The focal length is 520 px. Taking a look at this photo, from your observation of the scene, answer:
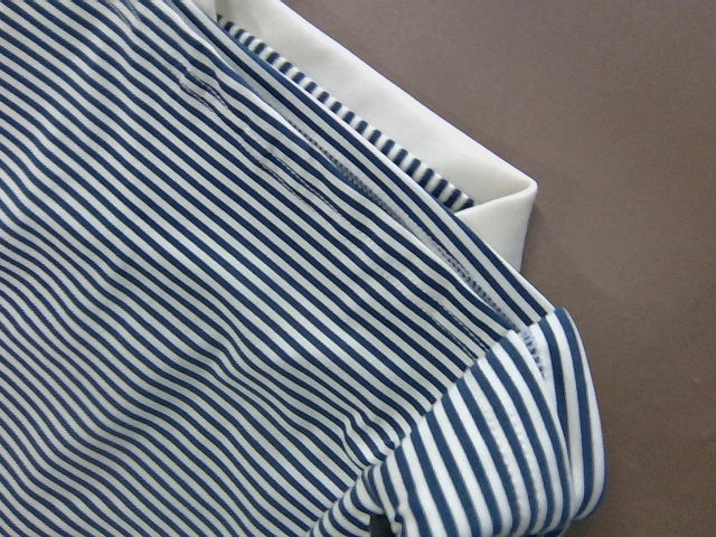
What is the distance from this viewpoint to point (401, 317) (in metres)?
0.205

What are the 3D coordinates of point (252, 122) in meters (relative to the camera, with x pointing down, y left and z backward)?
(-0.059, 0.044, -0.213)

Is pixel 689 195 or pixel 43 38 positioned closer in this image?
pixel 689 195

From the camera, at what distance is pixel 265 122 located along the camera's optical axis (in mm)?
212

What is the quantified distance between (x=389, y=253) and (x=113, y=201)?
0.398 feet

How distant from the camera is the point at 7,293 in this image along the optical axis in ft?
0.772

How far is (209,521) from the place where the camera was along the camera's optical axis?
22.1 cm

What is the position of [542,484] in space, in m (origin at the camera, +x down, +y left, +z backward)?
(0.070, -0.058, -0.165)

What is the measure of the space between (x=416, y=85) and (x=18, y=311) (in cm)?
20.3

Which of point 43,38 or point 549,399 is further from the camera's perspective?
point 43,38

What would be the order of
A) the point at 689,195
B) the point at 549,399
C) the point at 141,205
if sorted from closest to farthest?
1. the point at 549,399
2. the point at 689,195
3. the point at 141,205

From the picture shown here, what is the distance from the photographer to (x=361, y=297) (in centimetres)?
20.8

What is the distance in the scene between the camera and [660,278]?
202mm

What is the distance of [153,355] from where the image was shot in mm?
219

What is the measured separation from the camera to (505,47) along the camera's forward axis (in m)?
0.209

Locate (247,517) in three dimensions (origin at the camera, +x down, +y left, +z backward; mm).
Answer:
(105, 47, -216)

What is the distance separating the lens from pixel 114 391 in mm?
223

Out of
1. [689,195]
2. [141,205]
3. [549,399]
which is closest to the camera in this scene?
[549,399]

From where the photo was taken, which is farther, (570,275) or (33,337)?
(33,337)

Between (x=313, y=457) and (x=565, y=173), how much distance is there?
0.153 m

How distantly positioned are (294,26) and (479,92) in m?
0.080

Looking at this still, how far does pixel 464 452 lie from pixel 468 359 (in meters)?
0.043

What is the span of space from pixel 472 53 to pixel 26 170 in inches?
7.84
